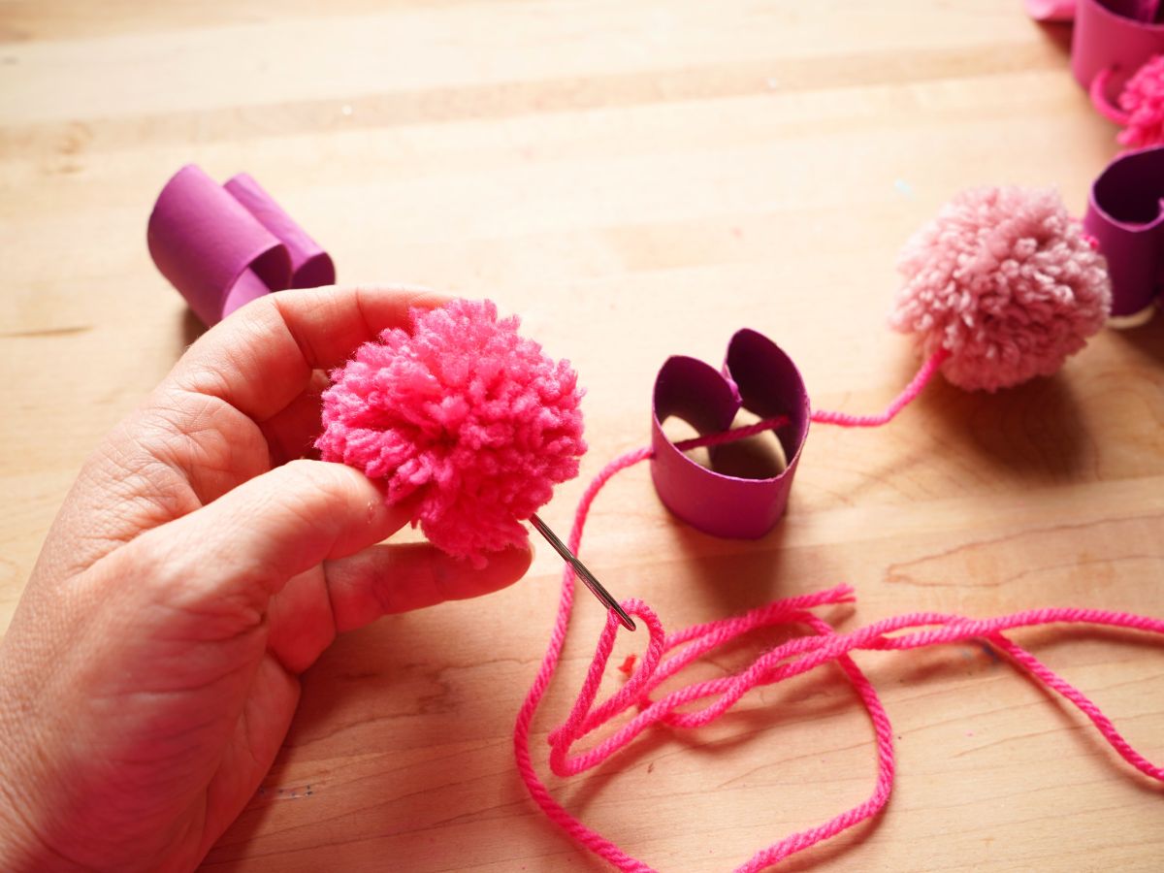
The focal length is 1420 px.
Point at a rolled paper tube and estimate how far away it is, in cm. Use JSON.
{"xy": [716, 413], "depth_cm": 33.4}
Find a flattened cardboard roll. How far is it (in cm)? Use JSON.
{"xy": [229, 243], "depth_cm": 34.0}
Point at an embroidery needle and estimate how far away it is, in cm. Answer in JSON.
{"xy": [582, 572], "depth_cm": 29.6}
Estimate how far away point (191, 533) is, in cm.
26.1
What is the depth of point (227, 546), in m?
0.260
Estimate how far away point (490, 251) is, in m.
0.376
